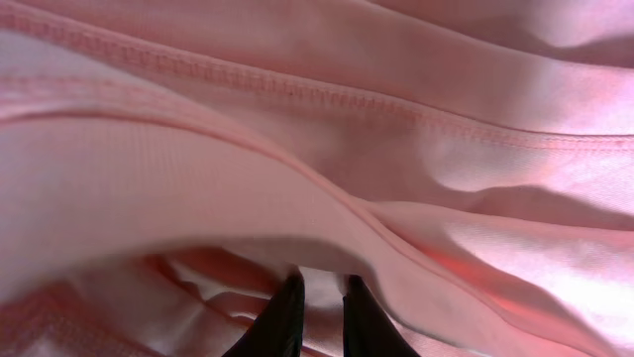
[request] Find the offset of the pink cloth at (383,140) from the fingertip point, expressed in the gripper frame.
[reply] 2.0 cm to the right / 4.1 cm up / 2.0 cm forward
